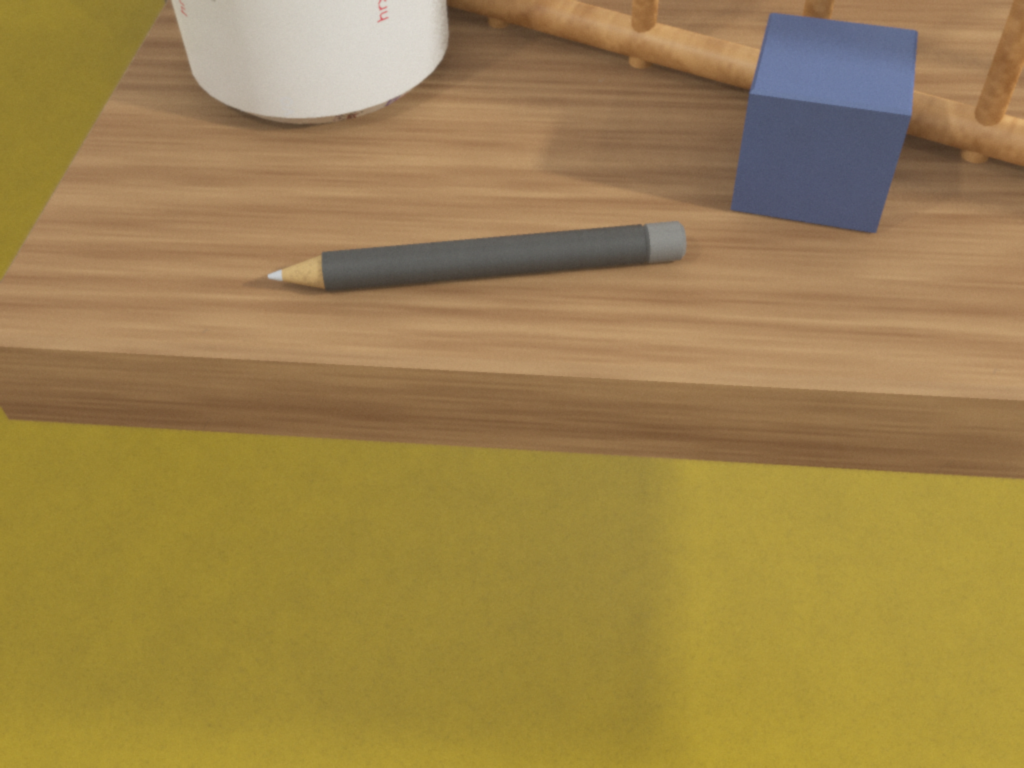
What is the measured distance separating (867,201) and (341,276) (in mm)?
118

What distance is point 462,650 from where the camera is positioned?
1087 millimetres

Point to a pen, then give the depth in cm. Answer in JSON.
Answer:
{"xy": [489, 257], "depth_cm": 23.3}

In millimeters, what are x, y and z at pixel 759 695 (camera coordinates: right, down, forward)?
(243, 306, 1047)

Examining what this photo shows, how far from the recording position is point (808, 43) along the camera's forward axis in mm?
238

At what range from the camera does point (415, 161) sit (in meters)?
0.268

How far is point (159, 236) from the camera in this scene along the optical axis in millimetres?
252

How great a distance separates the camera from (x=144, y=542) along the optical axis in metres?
1.184

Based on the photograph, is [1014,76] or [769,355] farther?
[1014,76]

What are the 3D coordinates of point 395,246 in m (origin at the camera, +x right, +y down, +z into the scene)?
(-0.026, -0.030, 0.234)

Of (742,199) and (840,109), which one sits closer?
(840,109)

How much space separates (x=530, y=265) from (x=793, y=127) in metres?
0.064

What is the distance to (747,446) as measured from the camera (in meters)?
0.234

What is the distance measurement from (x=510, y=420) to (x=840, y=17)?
165 millimetres

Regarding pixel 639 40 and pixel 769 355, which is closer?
pixel 769 355

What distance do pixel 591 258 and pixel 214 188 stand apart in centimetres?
9.8

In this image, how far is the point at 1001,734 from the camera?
3.328ft

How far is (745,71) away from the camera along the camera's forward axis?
0.903 ft
